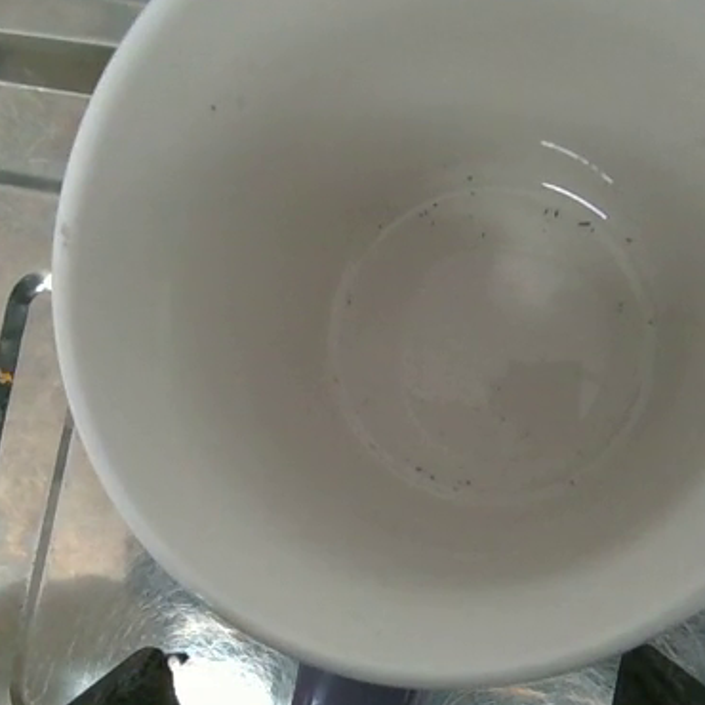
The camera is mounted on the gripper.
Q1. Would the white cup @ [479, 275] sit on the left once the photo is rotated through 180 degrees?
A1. yes

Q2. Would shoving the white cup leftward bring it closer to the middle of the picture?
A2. yes

